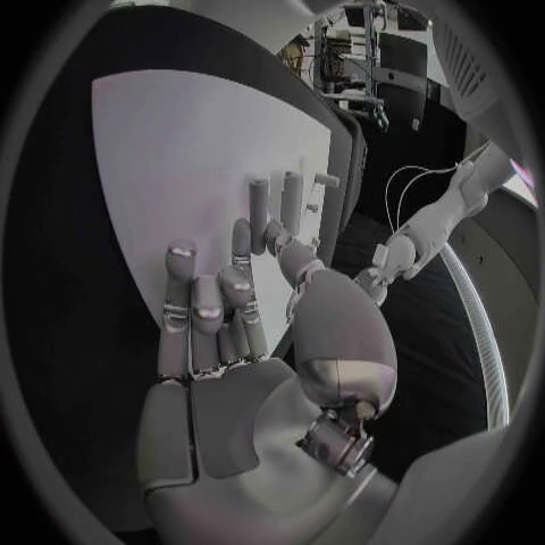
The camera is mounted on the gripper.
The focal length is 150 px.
Please report the distance between the lens and pixel x=268, y=277. In cm, please. -> 22.2 centimetres
Tell me whether pixel x=201, y=145 is closer to the camera than pixel x=224, y=252. Answer yes or no. -> Yes
am i right that pixel x=210, y=109 is further from camera than pixel x=333, y=203
Answer yes or no. -> No
